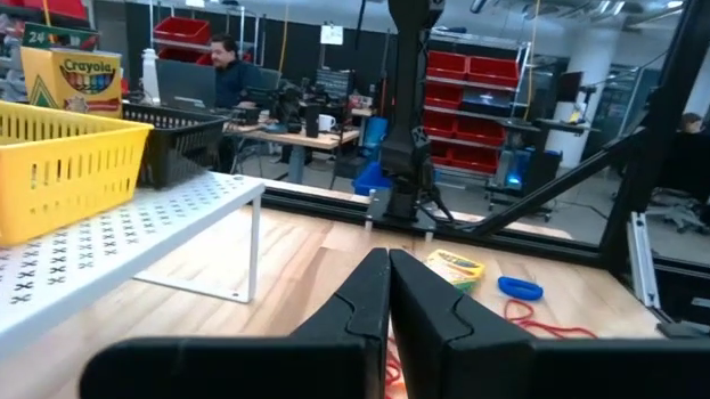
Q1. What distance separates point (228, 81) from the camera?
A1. Approx. 2.492 m

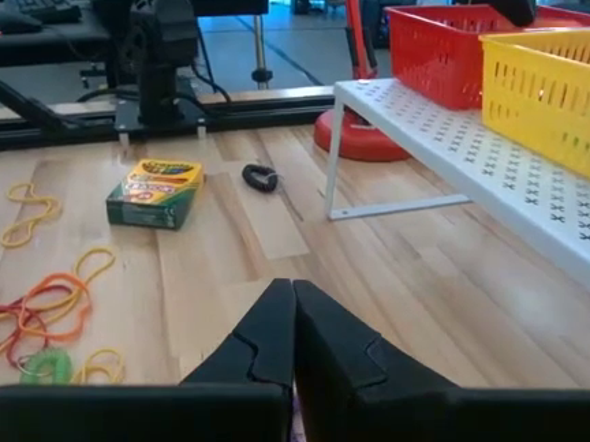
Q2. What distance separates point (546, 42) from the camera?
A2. Approx. 0.309 m

